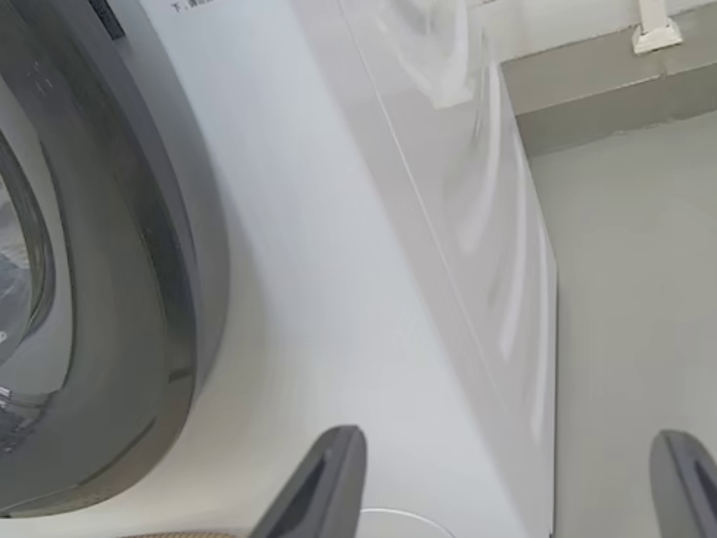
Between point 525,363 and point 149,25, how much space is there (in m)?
0.348

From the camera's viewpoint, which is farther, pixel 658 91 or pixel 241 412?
pixel 658 91

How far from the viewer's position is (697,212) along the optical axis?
78.8 cm

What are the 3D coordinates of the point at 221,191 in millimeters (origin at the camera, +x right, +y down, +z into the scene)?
(-60, -34, 345)

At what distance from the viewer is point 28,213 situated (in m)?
0.326

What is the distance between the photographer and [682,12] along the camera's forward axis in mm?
1032

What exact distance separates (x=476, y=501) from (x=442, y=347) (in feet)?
0.426

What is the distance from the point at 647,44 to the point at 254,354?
80.5cm

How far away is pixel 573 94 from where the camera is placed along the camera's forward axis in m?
0.956

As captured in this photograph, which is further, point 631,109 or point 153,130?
point 631,109

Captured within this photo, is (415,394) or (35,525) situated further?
(35,525)

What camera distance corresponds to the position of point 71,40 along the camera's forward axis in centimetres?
27.2

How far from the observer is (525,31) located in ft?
3.454

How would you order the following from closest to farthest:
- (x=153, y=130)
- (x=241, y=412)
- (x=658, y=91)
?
(x=153, y=130), (x=241, y=412), (x=658, y=91)

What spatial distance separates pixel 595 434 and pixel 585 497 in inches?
2.61

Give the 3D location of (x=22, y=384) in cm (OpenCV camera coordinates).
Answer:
(-17.5, 6.2, 40.9)

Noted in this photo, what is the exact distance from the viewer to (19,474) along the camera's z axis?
17.08 inches

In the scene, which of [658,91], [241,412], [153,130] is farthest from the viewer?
[658,91]

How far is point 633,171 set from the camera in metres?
0.918

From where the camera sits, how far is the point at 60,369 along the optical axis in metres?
0.384

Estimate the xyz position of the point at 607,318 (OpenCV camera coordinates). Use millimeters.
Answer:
(255, 49, 703)

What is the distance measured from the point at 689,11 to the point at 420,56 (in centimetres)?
80.6

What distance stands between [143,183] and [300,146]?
2.60 inches
